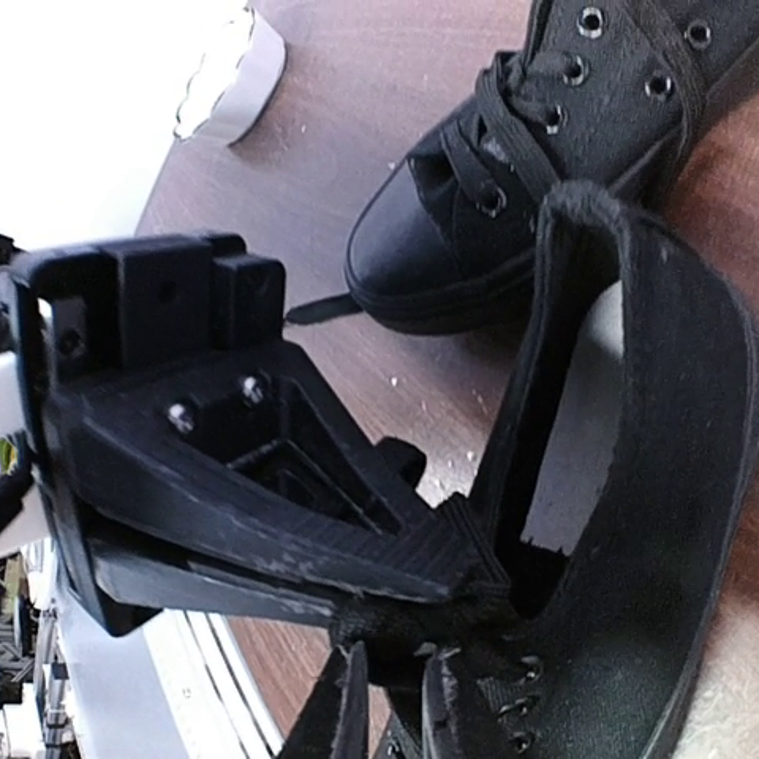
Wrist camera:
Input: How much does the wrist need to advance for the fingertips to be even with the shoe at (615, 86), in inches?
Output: 3.5 inches.
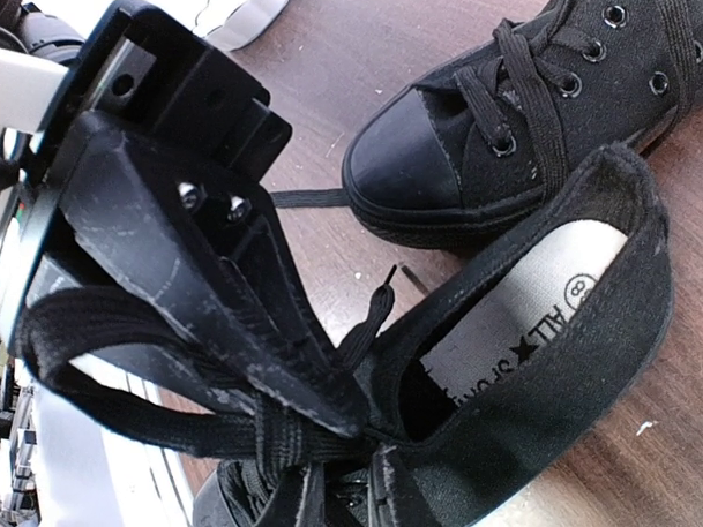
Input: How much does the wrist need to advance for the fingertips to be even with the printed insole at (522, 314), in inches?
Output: 1.7 inches.
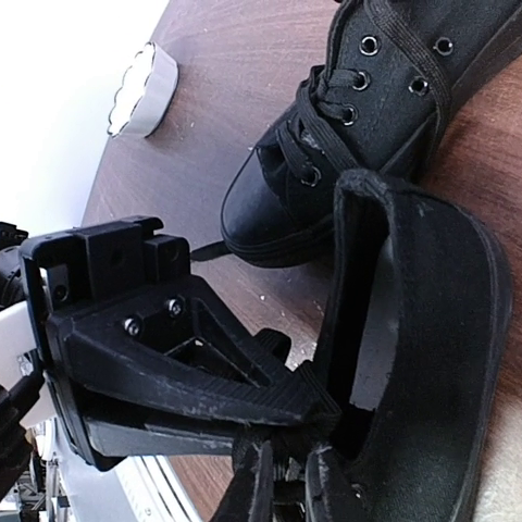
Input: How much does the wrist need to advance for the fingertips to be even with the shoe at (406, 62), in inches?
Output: 3.5 inches.
